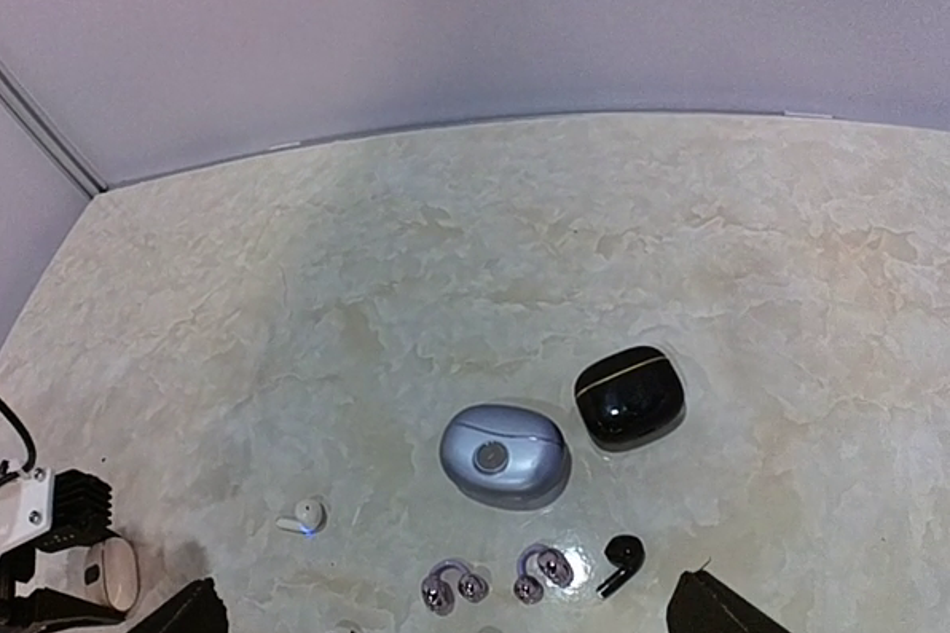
Input: Which way could the white earbud at [310, 514] slide in the image and risk hitting the black stemmed earbud at [625, 552], right or left?
Output: right
Input: Printed on a clear overhead transparency and flipped over, which side of the white earbud at [310, 514] would the black stemmed earbud at [625, 552] show up on, left or right?
Output: left
